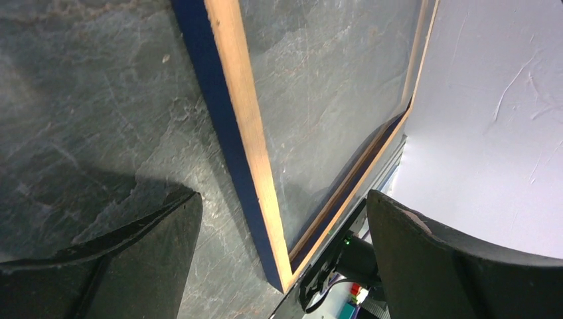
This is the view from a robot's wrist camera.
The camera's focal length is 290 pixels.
If I'm looking through this camera, how far away is point (x=313, y=191)? Measure in cm. A rough figure will do. Number only.
Answer:
28
Which object has the greater depth, point (x=536, y=135) or point (x=97, y=227)?
Answer:
point (x=536, y=135)
If you measured straight from point (x=97, y=227) to point (x=313, y=191) with a ruler, what would you get? Measure in cm. A rough figure will do. Number only.
Answer:
20
what is distance between point (x=164, y=15) and point (x=536, y=135)
Measure in cm. A rough figure will do. Number only.
Answer:
59
